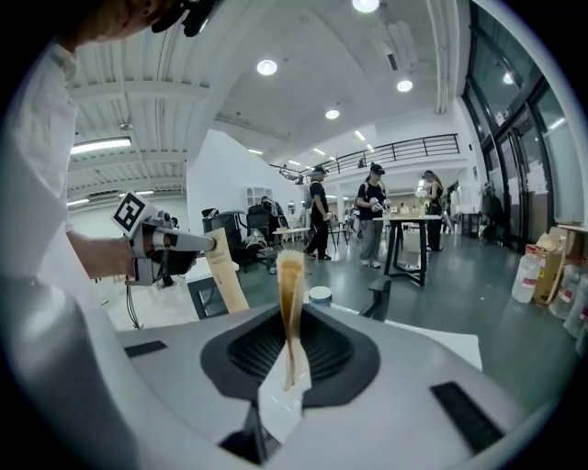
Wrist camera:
Question: Is point (x=202, y=171) more distant from the camera than 13 ft? Yes or no?
Answer: no

Question: I want to know how far point (x=334, y=143) is from the camera. Tell me briefly.
Answer: From the lens, point (x=334, y=143) is about 23.3 ft away.

Question: point (x=393, y=232) or point (x=170, y=281) nearer to camera
Tell me briefly.
Answer: Point (x=393, y=232) and point (x=170, y=281) differ in depth, and the closer of them is point (x=393, y=232).

Question: What distance separates point (x=209, y=247) from the camera? Tell me briefly.
Answer: The camera sees point (x=209, y=247) at a depth of 0.7 ft.

